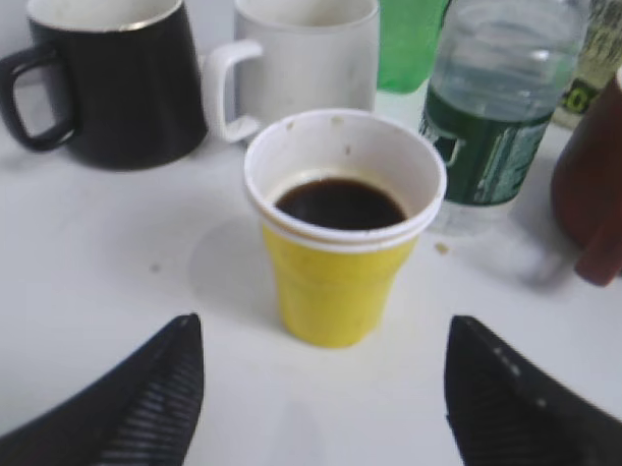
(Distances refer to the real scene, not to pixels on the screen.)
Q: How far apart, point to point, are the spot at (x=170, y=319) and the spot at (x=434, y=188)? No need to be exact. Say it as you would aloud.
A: thirteen centimetres
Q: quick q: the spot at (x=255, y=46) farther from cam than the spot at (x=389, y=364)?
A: yes
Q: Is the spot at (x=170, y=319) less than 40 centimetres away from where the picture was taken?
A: yes
